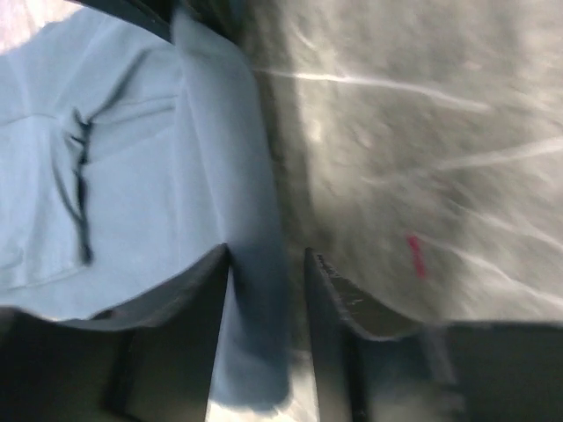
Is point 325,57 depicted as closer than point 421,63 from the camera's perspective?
No

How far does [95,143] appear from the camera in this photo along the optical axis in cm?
24.7

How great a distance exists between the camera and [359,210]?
0.142 meters

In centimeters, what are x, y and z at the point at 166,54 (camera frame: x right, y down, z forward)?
(-6.5, -9.1, 19.6)

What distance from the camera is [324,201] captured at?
0.151 m

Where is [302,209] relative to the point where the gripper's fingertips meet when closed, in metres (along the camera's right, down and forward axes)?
(0.016, -0.019, 0.008)

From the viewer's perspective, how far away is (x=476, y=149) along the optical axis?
117mm

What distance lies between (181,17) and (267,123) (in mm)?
58

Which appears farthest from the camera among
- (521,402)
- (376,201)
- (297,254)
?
(297,254)

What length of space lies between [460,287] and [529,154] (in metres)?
0.049

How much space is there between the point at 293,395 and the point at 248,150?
115mm

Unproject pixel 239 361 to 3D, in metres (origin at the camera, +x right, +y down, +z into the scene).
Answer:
(-0.016, 0.059, 0.137)

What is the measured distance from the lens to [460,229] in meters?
0.120

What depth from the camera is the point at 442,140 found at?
0.123m

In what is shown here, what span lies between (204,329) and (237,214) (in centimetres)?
5.1

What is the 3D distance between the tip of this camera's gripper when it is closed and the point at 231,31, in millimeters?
102

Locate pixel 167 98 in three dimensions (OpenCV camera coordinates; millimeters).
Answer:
(-65, -67, 198)

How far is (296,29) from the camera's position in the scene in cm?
15.8

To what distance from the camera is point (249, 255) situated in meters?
0.137

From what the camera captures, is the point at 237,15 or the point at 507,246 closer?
the point at 507,246

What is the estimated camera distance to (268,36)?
0.549 feet

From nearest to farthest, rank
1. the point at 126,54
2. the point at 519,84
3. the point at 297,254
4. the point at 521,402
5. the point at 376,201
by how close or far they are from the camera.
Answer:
the point at 521,402
the point at 519,84
the point at 376,201
the point at 297,254
the point at 126,54

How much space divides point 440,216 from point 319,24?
0.098 meters

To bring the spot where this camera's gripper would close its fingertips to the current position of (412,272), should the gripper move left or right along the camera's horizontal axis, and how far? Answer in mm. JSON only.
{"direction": "right", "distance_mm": 56}

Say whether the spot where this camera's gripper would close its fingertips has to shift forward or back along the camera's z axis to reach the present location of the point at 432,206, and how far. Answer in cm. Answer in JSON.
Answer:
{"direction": "back", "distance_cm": 2.4}

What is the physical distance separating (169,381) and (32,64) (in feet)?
1.068

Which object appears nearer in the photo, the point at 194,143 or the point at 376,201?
the point at 376,201
